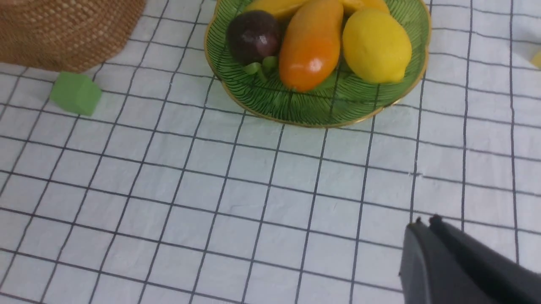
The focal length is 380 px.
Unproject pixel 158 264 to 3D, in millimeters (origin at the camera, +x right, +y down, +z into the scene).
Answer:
(-118, 104, 379)

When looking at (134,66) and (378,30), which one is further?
(134,66)

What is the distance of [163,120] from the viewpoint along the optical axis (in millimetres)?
445

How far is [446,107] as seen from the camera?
16.61 inches

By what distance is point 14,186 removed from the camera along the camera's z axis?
16.83 inches

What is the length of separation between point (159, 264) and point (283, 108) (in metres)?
0.211

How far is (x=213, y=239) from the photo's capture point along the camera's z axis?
0.384 m

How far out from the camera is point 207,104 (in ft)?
1.468

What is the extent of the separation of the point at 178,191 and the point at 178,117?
91mm

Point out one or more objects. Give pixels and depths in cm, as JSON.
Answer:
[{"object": "plate", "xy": [321, 120], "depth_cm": 42.3}]

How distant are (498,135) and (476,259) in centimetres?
36.9

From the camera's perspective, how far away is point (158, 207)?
0.403 meters

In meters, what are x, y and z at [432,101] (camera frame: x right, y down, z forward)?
(0.170, -0.064, 0.426)

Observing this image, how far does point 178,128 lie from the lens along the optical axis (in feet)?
1.440

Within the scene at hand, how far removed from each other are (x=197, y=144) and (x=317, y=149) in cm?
13.4

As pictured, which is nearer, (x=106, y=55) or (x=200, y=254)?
(x=200, y=254)

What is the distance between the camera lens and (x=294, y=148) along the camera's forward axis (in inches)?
16.38
